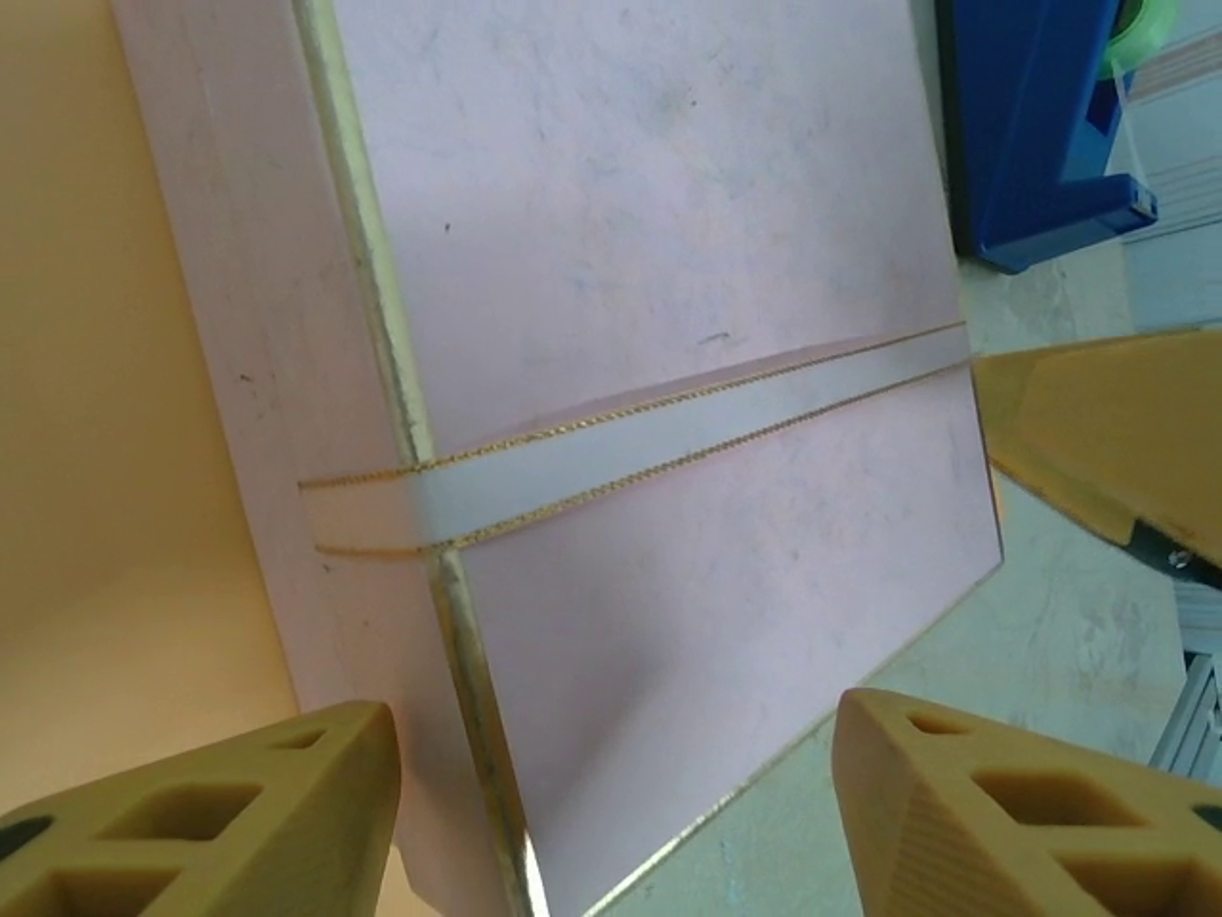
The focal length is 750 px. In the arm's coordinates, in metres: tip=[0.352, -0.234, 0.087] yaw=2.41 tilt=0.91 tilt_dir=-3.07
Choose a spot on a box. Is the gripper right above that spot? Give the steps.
Box: at (631, 306)
Spot straight below the gripper: (606, 724)
Error right in the picture ≈ 0.002 m
Error up in the picture ≈ 0.055 m
Picture right, in the arm's axes = (cos(yaw), sin(yaw)) = (cos(2.41), sin(2.41)) = (-0.744, 0.668)
Picture up, in the arm's axes = (-sin(yaw), cos(yaw)) = (-0.668, -0.744)
Move = error right × picture right + error up × picture up = 0.002 × (-0.744, 0.668) + 0.055 × (-0.668, -0.744) = (-0.038, -0.040) m
Goal = tip + move = (0.352, -0.234) + (-0.038, -0.040) = (0.314, -0.274) m
Distance to move = √((-0.038)² + (-0.040)²) = 0.055 m
Lined up (within 0.02 m)? 0.055 ≥ 0.02, so no
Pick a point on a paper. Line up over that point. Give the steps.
Paper: at (115, 478)
Spot straight below the gripper: (606, 724)
Error right in the picture ≈ -0.046 m
Error up in the picture ≈ 0.034 m
Picture right, in the arm's axes = (cos(yaw), sin(yaw)) = (cos(2.41), sin(2.41)) = (-0.744, 0.668)
Picture up, in the arm's axes = (-sin(yaw), cos(yaw)) = (-0.668, -0.744)
Move = error right × picture right + error up × picture up = -0.046 × (-0.744, 0.668) + 0.034 × (-0.668, -0.744) = (0.012, -0.056) m
Goal = tip + move = (0.352, -0.234) + (0.012, -0.056) = (0.364, -0.290) m
Distance to move = √(0.012² + (-0.056)²) = 0.057 m
Lined up before moving (within 0.02 m)? 0.057 ≥ 0.02, so no
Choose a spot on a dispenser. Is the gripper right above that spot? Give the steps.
Dispenser: at (1032, 134)
Spot straight below the gripper: (606, 724)
Error right in the picture ≈ 0.265 m
Error up in the picture ≈ 0.205 m
Picture right, in the arm's axes = (cos(yaw), sin(yaw)) = (cos(2.41), sin(2.41)) = (-0.744, 0.668)
Picture up, in the arm's axes = (-sin(yaw), cos(yaw)) = (-0.668, -0.744)
Move = error right × picture right + error up × picture up = 0.265 × (-0.744, 0.668) + 0.205 × (-0.668, -0.744) = (-0.334, 0.025) m
Goal = tip + move = (0.352, -0.234) + (-0.334, 0.025) = (0.018, -0.209) m
Distance to move = √((-0.334)² + 0.025²) = 0.335 m
Lined up (within 0.02 m)? 0.335 ≥ 0.02, so no
